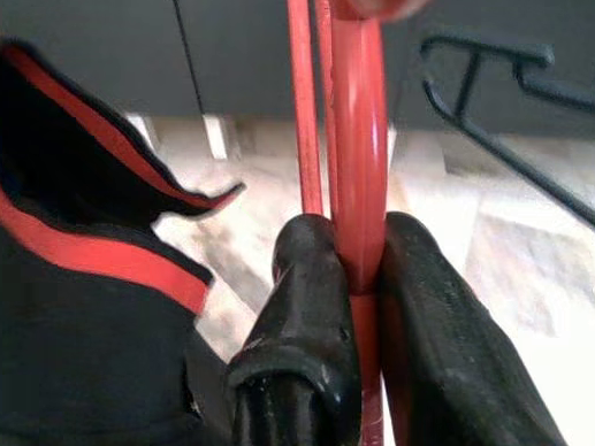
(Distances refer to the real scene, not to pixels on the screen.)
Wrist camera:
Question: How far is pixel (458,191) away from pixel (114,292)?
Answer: Approx. 1.014 metres.

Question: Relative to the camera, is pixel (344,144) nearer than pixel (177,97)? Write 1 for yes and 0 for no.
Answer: 1

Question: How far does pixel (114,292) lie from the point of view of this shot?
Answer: Approx. 0.158 metres.

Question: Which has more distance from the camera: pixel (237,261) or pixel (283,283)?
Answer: Pixel (237,261).

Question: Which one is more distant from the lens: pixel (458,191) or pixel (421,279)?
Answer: Pixel (458,191).

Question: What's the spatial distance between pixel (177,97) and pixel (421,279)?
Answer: Approx. 0.922 metres.

